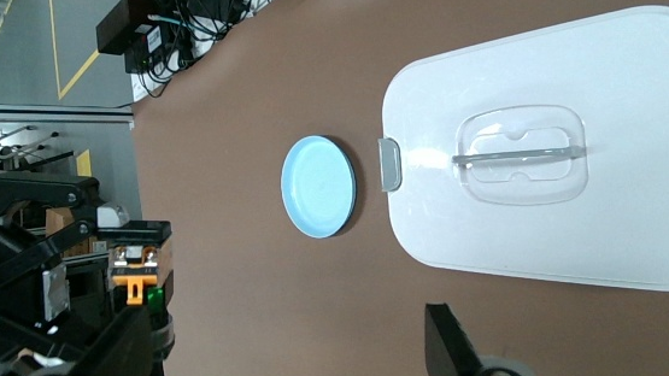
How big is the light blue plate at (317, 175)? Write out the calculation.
Actual size ≈ 18.1 cm
Edge pixels: (318, 136), (318, 238)
Apparent size = 238 - 136 = 102 px
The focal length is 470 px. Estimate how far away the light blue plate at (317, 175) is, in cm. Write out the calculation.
Distance = focal length × actual size / apparent size = 470 × 18.1 / 102 = 83.4 cm
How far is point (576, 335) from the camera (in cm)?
55.6
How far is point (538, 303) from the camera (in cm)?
58.4
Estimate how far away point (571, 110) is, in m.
0.418
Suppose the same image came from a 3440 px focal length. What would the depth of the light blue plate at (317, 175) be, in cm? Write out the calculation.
Distance = focal length × actual size / apparent size = 3440 × 18.1 / 102 = 610.4 cm
